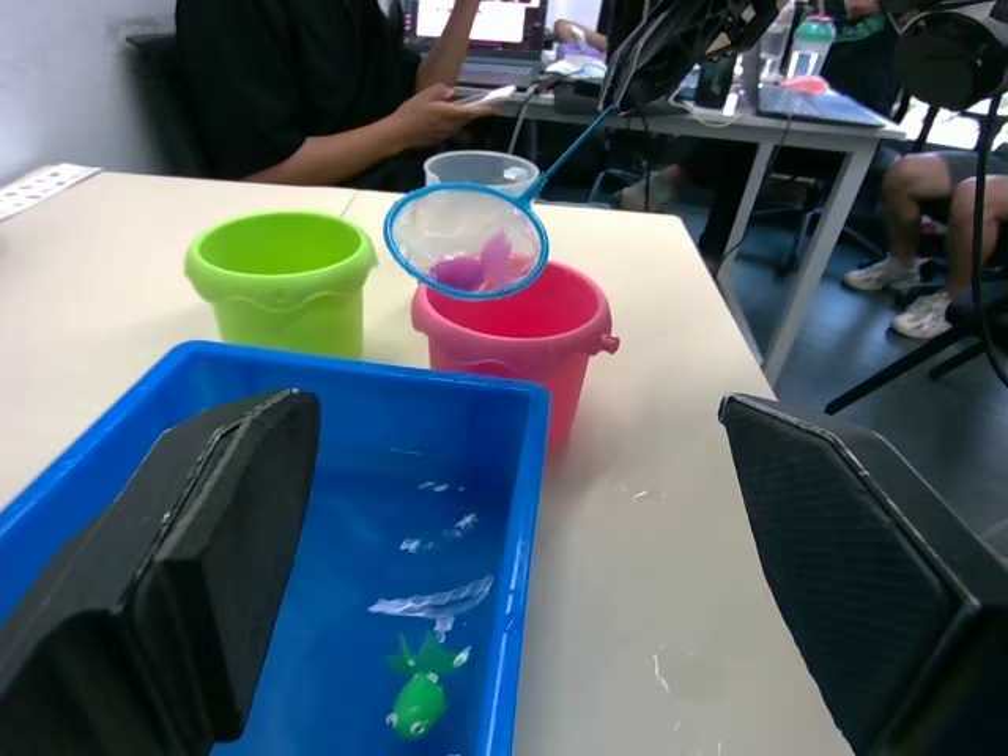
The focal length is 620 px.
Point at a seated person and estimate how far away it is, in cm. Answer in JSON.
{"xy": [317, 79], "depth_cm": 93.9}
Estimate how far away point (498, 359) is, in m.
0.33
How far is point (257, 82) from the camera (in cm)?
89.7
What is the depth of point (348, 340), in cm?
42.3
